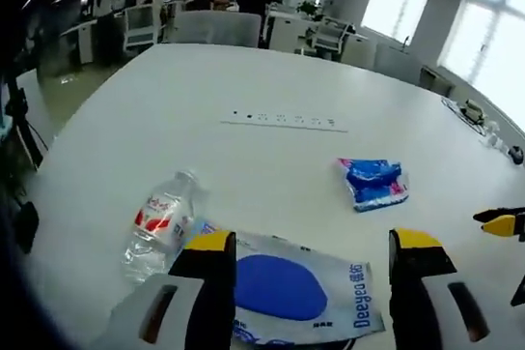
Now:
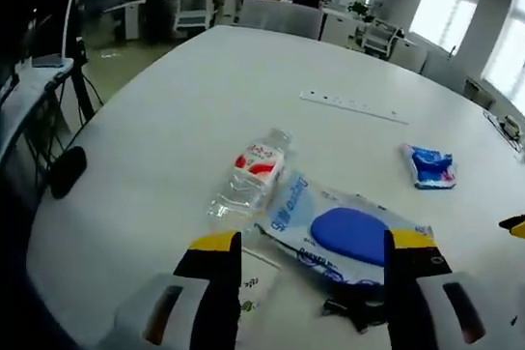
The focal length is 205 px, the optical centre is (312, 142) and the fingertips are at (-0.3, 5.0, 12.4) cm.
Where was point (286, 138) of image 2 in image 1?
[190, 181]
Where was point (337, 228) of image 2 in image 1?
[250, 281]
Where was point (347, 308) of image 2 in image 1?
out of view
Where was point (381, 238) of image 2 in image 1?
[302, 287]
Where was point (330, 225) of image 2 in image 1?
[243, 278]
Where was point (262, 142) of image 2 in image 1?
[165, 189]
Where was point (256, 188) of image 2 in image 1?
[155, 246]
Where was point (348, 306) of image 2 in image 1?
out of view
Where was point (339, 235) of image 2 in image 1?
[252, 289]
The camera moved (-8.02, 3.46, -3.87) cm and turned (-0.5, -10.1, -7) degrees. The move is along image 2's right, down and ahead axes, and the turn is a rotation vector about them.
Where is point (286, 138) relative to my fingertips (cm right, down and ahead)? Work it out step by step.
In image 1: (190, 181)
Lens distortion: too large to triangulate
Depth ≈ 27.8 cm
Right of the camera ≈ -3.7 cm
Down from the camera ≈ -0.6 cm
Offset = (right, down, depth) - fingertips = (-3.7, -0.6, 27.8) - (-0.3, 5.0, 12.4) = (-3.4, -5.6, 15.4) cm
If I closed now, would that point be between the fingertips? no
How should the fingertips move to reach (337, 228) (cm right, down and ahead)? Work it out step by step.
In image 1: (250, 281)
Lens distortion: too large to triangulate
Depth ≈ 21.1 cm
Right of the camera ≈ 2.7 cm
Down from the camera ≈ 9.5 cm
Offset = (right, down, depth) - fingertips = (2.7, 9.5, 21.1) - (-0.3, 5.0, 12.4) = (3.0, 4.5, 8.7) cm
If I closed now, would that point be between the fingertips? no
